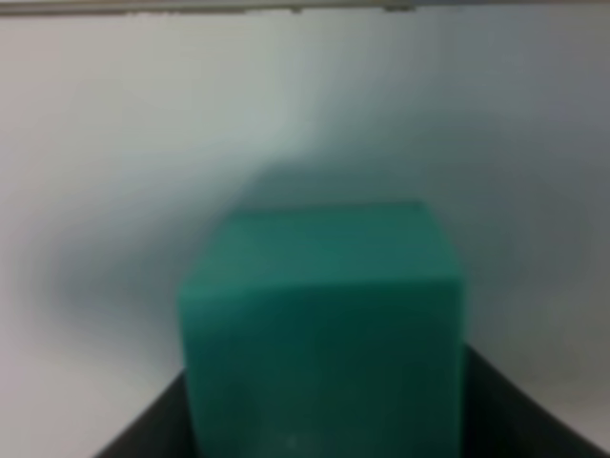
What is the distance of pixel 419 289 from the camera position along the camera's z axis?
0.084 m

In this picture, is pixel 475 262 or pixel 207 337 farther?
pixel 475 262

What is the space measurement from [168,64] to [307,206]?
3.8 centimetres

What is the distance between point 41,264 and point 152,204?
29 mm

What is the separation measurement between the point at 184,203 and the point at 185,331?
4.0cm

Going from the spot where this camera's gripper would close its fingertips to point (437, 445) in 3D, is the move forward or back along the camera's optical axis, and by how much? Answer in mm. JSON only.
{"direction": "back", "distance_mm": 29}

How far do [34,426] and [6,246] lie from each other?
0.045 metres

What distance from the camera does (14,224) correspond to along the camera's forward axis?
0.125m

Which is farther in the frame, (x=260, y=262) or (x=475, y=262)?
(x=475, y=262)

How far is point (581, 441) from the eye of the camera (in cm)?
9.3

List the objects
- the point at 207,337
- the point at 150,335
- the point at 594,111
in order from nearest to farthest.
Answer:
the point at 207,337
the point at 594,111
the point at 150,335

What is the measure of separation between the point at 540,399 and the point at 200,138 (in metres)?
0.079

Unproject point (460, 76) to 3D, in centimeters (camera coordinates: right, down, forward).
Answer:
(2.8, -2.8, 10.7)

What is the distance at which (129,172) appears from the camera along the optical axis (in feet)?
0.390

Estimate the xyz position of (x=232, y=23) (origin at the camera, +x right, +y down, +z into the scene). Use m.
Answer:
(-0.014, -0.038, 0.108)

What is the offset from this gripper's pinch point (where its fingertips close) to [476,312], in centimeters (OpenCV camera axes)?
(3.3, -1.3, 0.1)

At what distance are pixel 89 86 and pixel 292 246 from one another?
53mm

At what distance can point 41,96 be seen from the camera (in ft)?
0.380

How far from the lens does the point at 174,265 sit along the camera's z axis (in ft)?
0.407

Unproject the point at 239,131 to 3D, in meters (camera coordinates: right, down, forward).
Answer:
(-0.013, -0.019, 0.114)

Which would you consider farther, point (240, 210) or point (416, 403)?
point (240, 210)

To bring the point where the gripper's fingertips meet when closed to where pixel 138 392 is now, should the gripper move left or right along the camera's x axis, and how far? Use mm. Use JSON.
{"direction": "left", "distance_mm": 33}

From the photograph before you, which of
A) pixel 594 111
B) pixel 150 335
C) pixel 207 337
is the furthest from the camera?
pixel 150 335

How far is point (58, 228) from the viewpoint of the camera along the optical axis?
0.124m

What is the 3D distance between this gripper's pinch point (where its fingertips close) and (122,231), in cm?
5.1

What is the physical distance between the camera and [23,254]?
0.127 meters

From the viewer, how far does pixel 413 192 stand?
0.377 feet
